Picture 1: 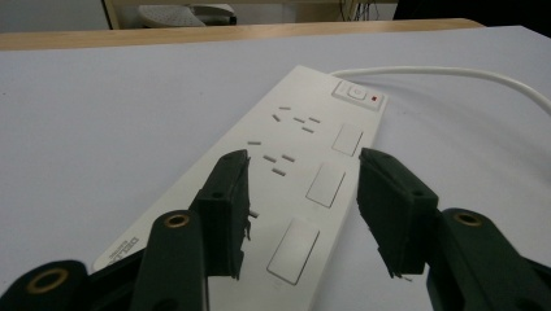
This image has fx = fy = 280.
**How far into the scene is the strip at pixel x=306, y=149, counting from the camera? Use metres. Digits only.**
0.175

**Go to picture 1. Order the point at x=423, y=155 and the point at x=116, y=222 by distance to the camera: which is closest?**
point at x=116, y=222

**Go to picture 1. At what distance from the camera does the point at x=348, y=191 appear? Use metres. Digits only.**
0.155

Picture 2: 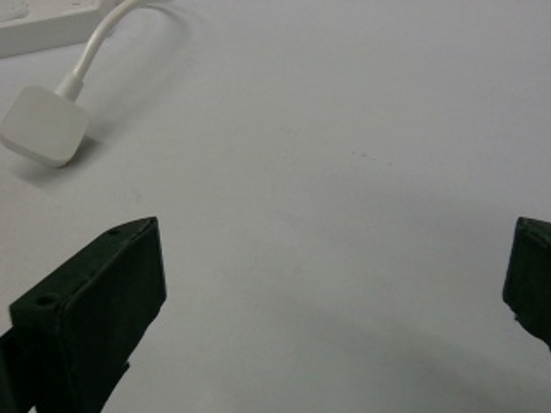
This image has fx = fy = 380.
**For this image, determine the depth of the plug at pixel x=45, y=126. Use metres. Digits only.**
0.209

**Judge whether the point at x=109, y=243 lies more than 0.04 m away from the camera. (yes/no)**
Yes

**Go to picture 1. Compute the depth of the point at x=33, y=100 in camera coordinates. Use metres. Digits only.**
0.216

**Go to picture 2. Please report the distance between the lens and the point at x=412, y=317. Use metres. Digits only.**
0.132

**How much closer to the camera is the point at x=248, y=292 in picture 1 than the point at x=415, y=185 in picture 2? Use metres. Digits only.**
0.061

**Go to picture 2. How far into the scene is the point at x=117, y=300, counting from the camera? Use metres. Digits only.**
0.072

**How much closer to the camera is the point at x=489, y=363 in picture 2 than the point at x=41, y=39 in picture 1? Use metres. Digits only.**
0.204

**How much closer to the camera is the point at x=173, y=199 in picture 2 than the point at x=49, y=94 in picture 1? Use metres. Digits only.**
0.030

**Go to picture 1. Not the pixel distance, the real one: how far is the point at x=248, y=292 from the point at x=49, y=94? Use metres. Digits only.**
0.227

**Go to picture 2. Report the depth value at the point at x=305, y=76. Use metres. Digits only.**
0.251

